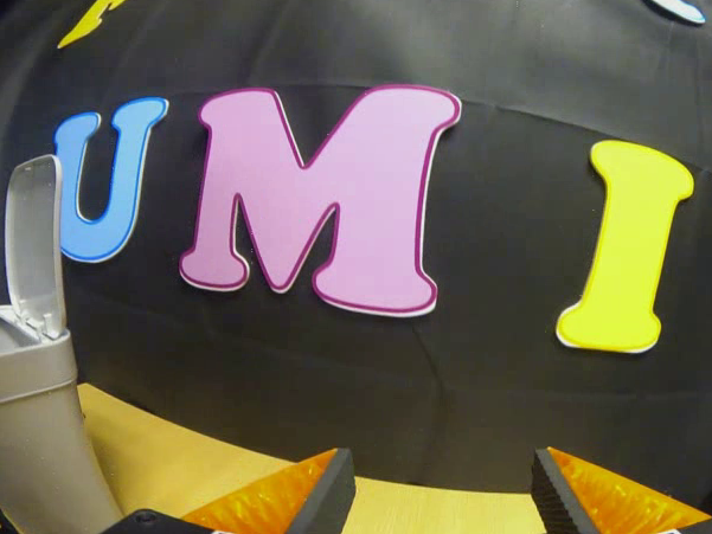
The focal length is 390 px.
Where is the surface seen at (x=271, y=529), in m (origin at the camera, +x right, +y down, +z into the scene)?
(-0.028, 0.078, 0.078)

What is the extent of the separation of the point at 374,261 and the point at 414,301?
0.068 meters

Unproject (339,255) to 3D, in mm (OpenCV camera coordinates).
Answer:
(-20, -16, 438)

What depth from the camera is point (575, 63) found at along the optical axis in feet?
1.177

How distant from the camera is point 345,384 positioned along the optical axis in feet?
1.534

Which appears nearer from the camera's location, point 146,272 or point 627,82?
point 627,82

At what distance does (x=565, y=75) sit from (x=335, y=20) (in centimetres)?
31.5

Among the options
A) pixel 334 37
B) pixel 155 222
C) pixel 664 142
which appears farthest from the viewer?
pixel 155 222

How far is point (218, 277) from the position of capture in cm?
48.4

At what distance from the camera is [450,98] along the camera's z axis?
38.9cm

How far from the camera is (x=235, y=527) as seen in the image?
0.077 metres

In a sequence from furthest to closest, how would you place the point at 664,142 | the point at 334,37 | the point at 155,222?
the point at 155,222 > the point at 334,37 > the point at 664,142

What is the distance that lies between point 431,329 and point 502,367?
0.103 metres

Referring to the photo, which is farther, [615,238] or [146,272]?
[146,272]

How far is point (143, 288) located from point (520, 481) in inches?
25.88

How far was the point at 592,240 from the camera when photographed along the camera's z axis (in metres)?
0.370

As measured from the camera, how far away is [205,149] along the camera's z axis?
18.49 inches

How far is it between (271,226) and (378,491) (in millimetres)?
430

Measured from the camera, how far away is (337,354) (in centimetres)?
46.2

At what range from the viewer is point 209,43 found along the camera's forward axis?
0.466m

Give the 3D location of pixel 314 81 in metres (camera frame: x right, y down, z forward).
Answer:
(-0.064, -0.265, 0.428)

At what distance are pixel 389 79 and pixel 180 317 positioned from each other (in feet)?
1.493
